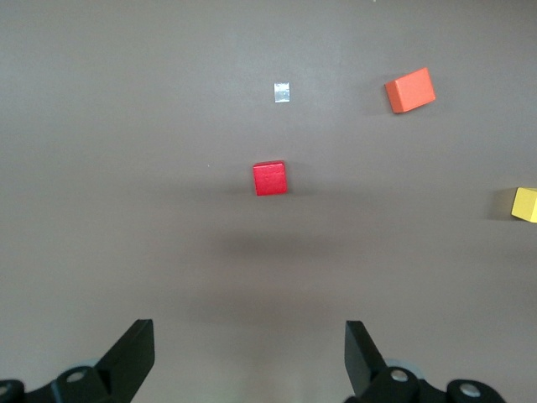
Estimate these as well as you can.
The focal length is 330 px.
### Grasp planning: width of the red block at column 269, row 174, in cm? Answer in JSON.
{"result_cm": 4.9}

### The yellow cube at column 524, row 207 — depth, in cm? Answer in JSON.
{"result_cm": 53.1}

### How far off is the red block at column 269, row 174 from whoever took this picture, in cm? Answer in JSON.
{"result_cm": 51.4}

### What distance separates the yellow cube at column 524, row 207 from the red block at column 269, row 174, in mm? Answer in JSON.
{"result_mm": 424}

